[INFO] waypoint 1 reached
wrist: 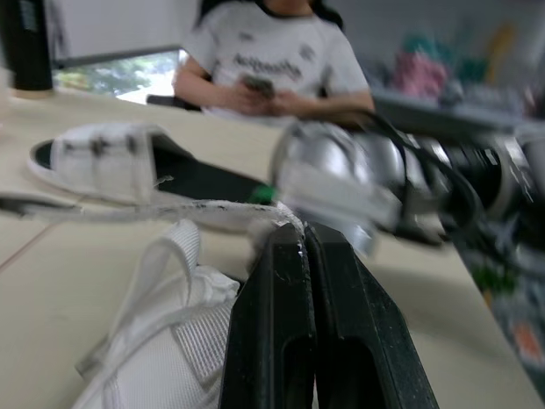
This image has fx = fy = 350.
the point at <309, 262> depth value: 3.0 in.
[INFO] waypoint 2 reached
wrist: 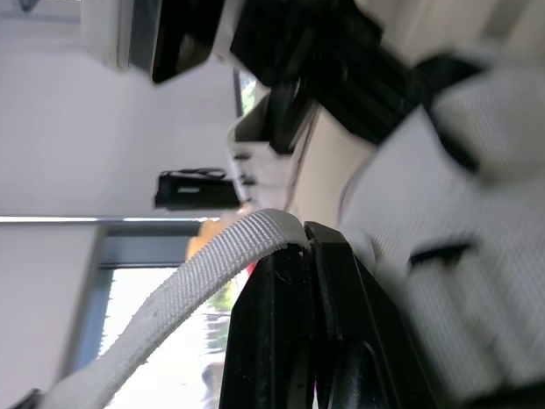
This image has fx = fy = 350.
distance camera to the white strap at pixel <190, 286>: 2.7 in.
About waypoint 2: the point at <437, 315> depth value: 2.6 in.
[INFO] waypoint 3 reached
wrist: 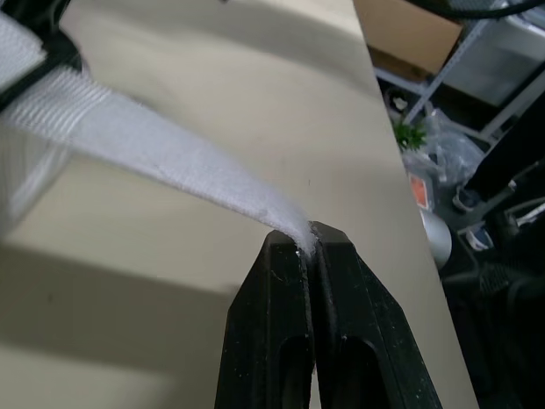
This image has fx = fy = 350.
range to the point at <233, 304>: 2.7 in.
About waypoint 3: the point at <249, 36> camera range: 8.5 in.
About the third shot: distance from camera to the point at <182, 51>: 7.2 in.
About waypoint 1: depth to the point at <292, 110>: 34.0 in.
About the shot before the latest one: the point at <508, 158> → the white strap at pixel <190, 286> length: 2.8 in.
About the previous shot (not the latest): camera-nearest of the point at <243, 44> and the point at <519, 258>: The point at <519, 258>.
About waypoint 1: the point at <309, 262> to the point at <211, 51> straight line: 42.1 in.
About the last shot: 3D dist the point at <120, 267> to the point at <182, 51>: 5.1 in.
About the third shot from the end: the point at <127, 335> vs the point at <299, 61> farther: The point at <299, 61>.
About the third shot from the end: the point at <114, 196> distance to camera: 13.0 in.
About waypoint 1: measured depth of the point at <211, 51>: 40.1 in.
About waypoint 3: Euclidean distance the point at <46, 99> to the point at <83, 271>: 2.1 in.
